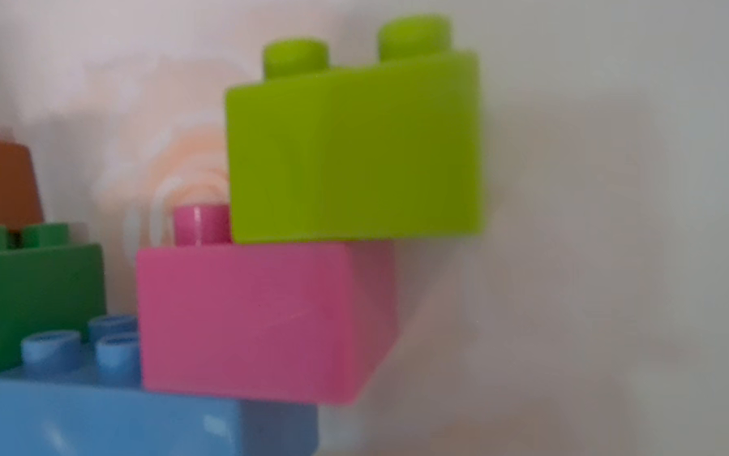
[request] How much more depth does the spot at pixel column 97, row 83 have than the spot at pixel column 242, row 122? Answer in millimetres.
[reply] About 40 mm further away.
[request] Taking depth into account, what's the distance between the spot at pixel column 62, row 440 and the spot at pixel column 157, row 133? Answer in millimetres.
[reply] Estimated: 60 mm.
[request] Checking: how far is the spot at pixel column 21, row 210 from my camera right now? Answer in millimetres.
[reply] The camera is 116 mm from the spot at pixel column 21, row 210.
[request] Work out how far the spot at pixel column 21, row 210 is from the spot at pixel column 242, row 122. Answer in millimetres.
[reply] Roughly 74 mm.
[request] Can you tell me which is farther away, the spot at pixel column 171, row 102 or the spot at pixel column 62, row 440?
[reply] It's the spot at pixel column 171, row 102.
